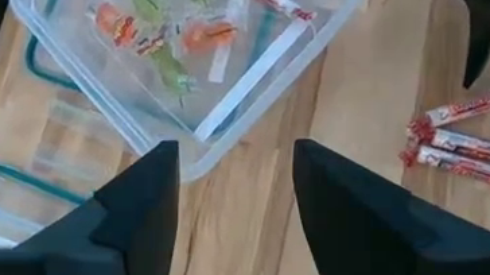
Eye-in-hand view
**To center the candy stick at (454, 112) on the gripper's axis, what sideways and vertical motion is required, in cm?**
16 right, 6 down

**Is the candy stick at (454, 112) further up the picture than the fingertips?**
yes

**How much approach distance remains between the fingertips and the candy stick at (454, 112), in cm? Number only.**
18

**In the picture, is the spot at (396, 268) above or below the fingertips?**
below

